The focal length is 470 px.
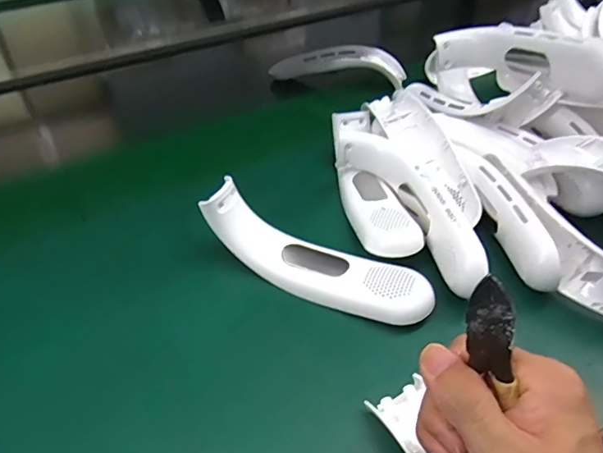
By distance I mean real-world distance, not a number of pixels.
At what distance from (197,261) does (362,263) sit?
145 millimetres

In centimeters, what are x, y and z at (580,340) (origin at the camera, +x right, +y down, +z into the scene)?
(21.5, 8.8, 36.5)

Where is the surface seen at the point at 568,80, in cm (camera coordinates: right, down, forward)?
(25.0, -13.7, 44.5)

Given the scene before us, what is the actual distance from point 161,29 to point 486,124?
1588 mm

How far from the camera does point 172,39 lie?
71.70 inches

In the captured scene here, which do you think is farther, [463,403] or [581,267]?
[581,267]

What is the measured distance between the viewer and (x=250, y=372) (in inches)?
13.79

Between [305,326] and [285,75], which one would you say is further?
[285,75]

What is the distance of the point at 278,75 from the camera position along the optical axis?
0.713 meters

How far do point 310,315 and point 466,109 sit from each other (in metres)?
0.290

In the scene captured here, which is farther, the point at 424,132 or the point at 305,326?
the point at 424,132

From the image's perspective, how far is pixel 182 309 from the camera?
15.42 inches

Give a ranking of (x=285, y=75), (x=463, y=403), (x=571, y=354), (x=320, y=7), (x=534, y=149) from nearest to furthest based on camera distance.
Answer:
(x=463, y=403) → (x=571, y=354) → (x=534, y=149) → (x=285, y=75) → (x=320, y=7)

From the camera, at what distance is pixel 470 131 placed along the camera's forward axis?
0.490 m

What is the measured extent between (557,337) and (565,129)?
21.9cm

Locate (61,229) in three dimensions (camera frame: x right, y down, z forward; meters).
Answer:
(-0.246, 0.003, 0.485)

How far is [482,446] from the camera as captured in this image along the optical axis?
0.195 m

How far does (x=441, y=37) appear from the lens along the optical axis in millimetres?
529

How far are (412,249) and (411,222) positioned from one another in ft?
0.091

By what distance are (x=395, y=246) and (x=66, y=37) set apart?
102.51 inches

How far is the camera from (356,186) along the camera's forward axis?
472 millimetres

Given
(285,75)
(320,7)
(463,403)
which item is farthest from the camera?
(320,7)

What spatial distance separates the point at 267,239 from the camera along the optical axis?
16.20 inches
